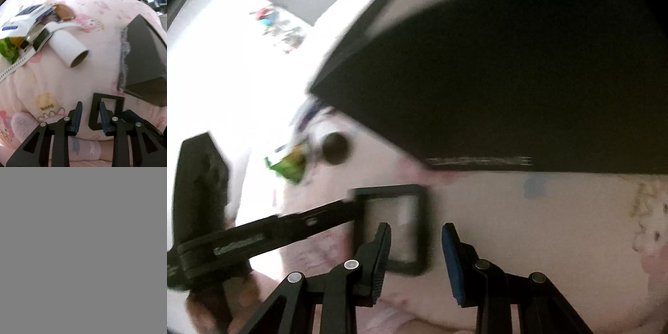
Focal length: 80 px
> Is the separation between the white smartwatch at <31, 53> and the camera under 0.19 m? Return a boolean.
true
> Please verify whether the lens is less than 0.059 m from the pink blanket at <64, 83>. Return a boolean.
false
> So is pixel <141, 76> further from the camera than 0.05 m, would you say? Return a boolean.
true
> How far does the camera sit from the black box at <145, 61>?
about 0.101 m
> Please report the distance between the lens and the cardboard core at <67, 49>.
about 0.104 m
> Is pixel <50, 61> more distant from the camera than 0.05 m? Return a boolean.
true
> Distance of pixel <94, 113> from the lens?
about 0.133 m
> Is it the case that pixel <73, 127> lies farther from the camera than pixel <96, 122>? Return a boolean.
false
